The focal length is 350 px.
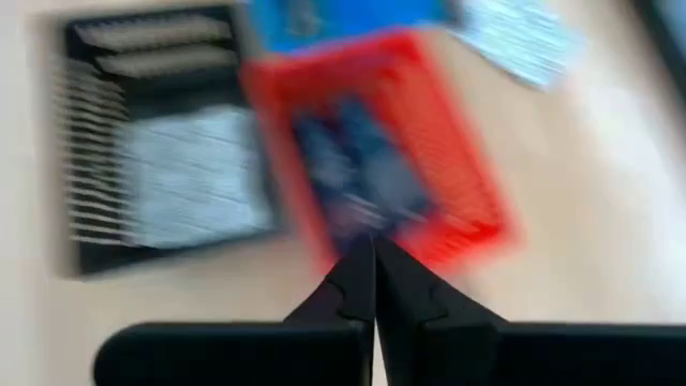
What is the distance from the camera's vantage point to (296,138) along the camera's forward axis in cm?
22.9

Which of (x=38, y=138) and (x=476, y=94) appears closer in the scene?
(x=38, y=138)

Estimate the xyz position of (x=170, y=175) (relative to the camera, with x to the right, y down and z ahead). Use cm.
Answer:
(-11.5, -1.0, 23.5)

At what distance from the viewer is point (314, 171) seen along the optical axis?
22.8cm

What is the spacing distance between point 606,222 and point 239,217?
282mm

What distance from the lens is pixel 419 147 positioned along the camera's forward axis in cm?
25.1

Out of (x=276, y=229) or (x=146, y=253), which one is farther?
(x=276, y=229)

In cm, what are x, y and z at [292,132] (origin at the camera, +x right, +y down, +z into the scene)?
(-3.3, -3.8, 23.0)

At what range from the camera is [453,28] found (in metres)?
0.303

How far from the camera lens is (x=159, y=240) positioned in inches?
8.52

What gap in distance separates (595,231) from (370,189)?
187 millimetres

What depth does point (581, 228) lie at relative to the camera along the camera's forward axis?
270mm

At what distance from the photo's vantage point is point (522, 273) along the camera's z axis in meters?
0.255

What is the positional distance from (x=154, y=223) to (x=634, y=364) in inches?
9.45

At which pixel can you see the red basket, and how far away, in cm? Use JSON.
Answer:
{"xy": [374, 183], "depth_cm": 23.6}

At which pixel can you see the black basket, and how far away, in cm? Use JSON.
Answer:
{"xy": [94, 184], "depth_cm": 19.6}

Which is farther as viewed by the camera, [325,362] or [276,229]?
[276,229]

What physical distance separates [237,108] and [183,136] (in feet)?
0.139

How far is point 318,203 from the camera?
22.7 centimetres
